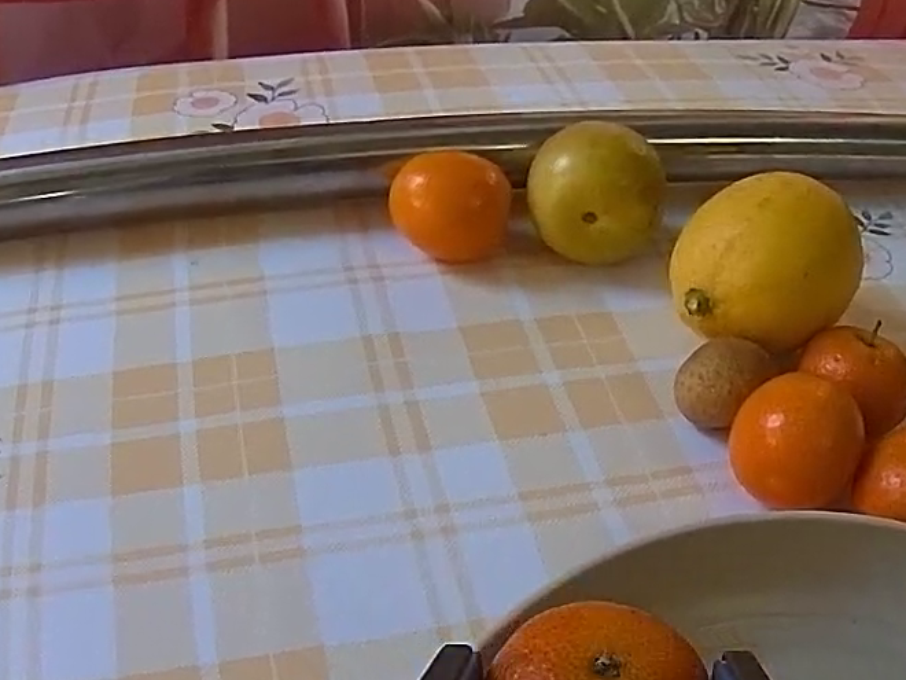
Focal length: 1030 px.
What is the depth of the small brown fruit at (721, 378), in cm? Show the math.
Actual span ≈ 2.8 cm
Opposite edges: (685, 418), (753, 343)
Span in the image = √((753 - 685)² + (418 - 343)²) = 101 px
Distance = focal length × actual span / span in the image = 1030 × 2.8 / 101 = 28.6 cm
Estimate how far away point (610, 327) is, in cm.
32.0
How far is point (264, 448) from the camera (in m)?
0.266
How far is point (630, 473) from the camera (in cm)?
27.8
